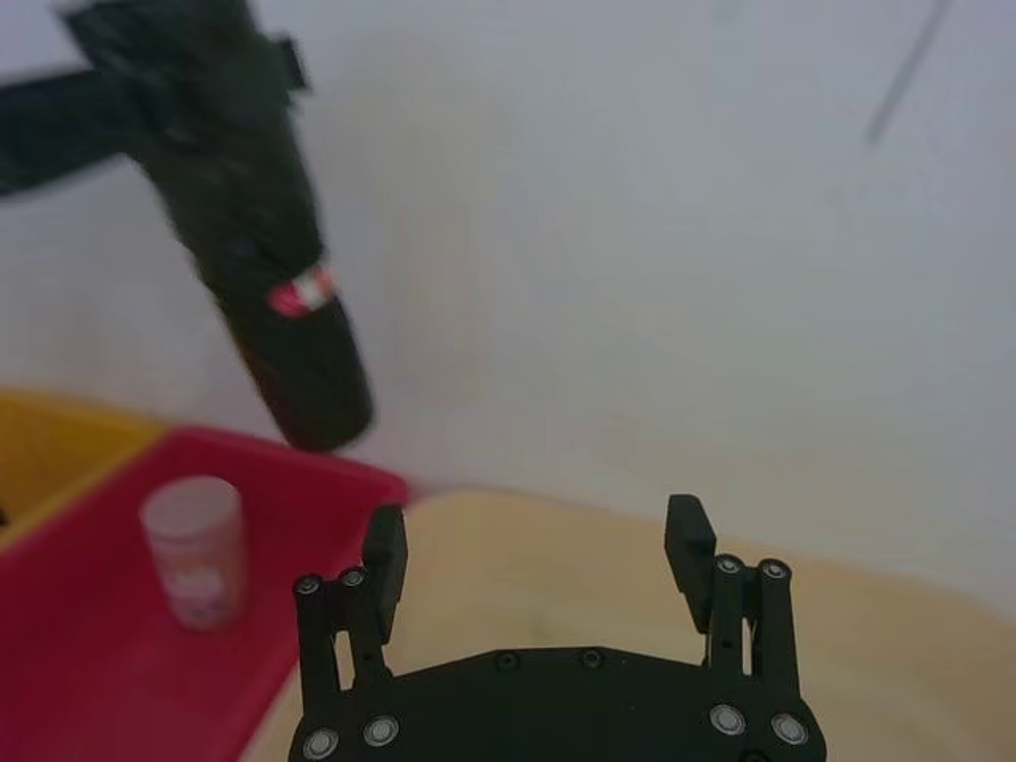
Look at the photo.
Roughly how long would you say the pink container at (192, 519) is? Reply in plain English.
around 3.5 in
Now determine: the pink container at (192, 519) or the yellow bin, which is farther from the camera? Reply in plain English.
The yellow bin is the farther one.
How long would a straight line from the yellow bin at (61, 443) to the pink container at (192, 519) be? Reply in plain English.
Around 7.6 in, point to point.
